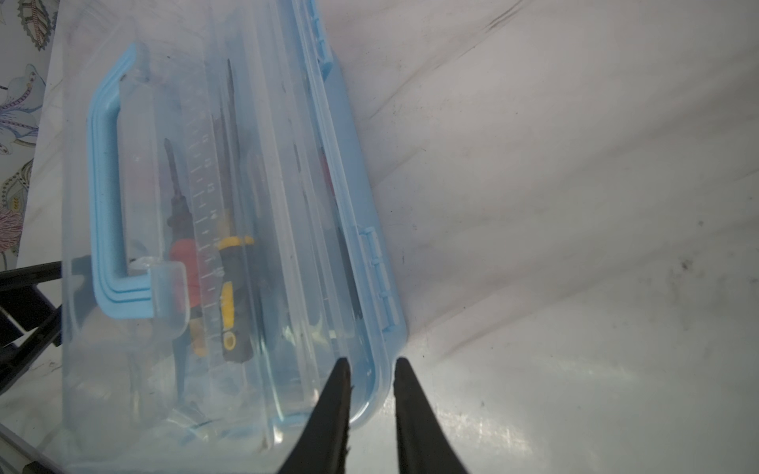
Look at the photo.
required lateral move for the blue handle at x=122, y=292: left
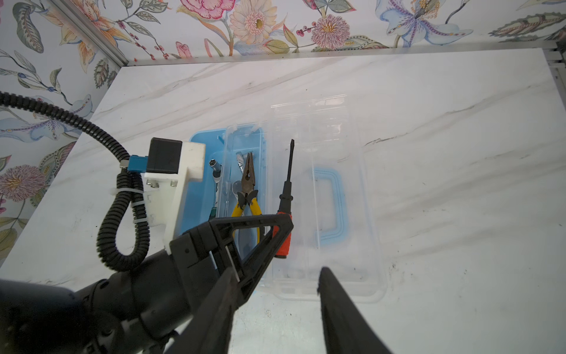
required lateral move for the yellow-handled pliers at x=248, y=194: left
